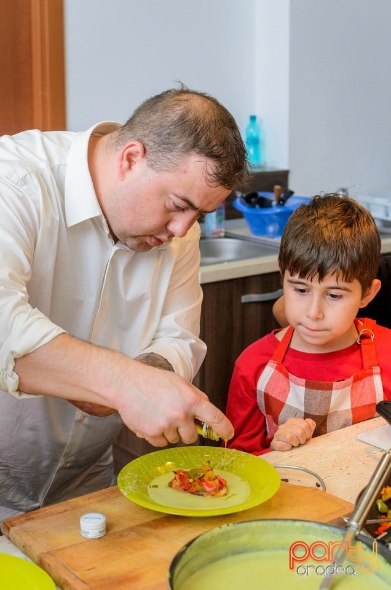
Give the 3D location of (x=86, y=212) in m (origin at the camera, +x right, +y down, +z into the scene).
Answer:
(-0.21, -0.16, 1.40)

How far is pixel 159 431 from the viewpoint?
106 centimetres

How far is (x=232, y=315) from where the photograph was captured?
8.57 feet

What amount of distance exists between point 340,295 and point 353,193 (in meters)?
2.02

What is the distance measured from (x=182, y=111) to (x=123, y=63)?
1.67 meters

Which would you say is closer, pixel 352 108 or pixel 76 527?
pixel 76 527

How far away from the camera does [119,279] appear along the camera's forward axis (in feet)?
5.07

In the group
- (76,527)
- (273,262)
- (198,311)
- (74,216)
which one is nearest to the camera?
(76,527)

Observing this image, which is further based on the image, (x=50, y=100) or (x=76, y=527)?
(x=50, y=100)

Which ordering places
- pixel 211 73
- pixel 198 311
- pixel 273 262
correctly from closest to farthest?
pixel 198 311 → pixel 273 262 → pixel 211 73

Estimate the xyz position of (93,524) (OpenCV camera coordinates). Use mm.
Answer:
(-142, 318, 1004)

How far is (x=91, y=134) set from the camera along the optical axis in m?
1.50

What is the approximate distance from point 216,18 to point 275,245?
104 centimetres

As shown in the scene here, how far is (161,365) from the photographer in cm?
143

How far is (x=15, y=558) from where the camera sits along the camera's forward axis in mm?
949

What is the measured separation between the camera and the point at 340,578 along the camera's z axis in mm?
879

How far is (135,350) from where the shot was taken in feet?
5.24

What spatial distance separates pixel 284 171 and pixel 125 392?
2380mm

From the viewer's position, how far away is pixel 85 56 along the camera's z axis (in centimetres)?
277

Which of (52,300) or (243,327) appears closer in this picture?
(52,300)

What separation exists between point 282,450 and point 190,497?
284 millimetres

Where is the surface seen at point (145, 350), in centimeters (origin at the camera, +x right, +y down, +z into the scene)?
(-10, 12, 152)

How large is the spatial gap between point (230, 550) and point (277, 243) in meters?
2.00
